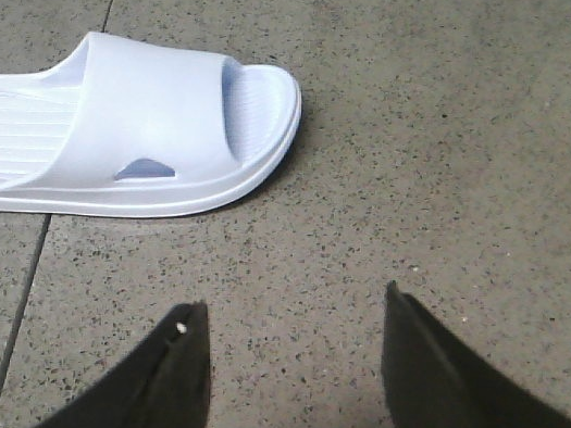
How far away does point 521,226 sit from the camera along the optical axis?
1.006 ft

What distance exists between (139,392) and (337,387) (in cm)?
18.8

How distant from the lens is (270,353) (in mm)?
261

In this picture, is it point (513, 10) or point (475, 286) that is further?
point (513, 10)

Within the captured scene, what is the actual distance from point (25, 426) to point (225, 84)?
0.202 metres

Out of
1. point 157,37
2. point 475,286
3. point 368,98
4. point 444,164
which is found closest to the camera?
point 475,286

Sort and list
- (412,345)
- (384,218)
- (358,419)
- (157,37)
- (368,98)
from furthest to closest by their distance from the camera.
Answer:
1. (157,37)
2. (368,98)
3. (384,218)
4. (358,419)
5. (412,345)

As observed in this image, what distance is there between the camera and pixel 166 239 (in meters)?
0.294

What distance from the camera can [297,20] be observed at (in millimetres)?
403

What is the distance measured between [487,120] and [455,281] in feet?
0.415

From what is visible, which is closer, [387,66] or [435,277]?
[435,277]

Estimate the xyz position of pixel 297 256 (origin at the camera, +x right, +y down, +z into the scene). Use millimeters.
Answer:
(6, 23, 291)

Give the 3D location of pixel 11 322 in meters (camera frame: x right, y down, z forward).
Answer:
(-0.133, 0.052, 0.264)

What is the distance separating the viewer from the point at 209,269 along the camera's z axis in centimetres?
28.4

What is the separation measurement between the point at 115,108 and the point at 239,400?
0.156 metres

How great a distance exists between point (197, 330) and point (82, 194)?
205 millimetres

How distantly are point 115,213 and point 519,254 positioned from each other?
222 mm

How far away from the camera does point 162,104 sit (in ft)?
0.925

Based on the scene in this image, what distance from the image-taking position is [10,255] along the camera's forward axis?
0.284 meters

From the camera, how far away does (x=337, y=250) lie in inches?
11.56

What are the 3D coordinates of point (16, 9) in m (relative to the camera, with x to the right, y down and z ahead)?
(-0.200, -0.153, 0.396)

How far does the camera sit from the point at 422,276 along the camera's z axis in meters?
0.287

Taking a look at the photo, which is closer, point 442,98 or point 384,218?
point 384,218
